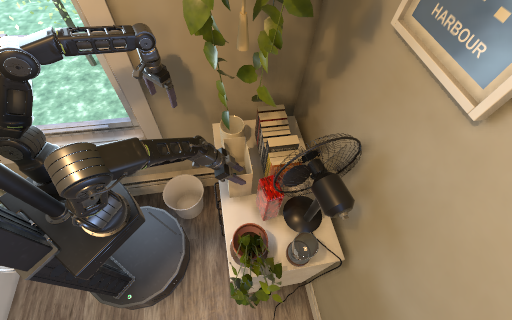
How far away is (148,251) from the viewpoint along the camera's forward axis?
1.511 meters

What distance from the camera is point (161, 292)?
1.401 meters

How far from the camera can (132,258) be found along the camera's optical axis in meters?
1.484

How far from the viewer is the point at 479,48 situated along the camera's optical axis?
0.439 meters

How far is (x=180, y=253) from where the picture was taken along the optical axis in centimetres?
151.6

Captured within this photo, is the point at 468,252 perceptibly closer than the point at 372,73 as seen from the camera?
Yes

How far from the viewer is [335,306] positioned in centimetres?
124.8

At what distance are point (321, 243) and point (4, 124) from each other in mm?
1171

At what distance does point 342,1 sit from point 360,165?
574mm

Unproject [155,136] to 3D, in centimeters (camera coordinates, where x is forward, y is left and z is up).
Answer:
(146.5, 59.3, 13.9)

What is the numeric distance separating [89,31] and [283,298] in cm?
171.5

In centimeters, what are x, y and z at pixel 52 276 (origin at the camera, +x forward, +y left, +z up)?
(86.7, 71.0, -40.7)

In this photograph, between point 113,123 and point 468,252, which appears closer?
point 468,252

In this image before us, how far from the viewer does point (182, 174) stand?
1.796 meters

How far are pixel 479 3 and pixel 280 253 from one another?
36.49 inches

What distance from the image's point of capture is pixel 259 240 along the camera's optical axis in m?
0.942

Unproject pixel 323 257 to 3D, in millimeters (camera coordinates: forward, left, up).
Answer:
(1022, -278, -401)

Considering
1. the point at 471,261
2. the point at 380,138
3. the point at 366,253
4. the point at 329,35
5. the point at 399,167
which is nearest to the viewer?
the point at 471,261

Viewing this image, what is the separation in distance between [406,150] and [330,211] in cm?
26.8

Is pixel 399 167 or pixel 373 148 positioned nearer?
pixel 399 167

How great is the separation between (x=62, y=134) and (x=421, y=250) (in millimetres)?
1772

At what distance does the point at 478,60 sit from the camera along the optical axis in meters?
0.443

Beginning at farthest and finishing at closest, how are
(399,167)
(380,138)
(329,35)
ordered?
(329,35) → (380,138) → (399,167)
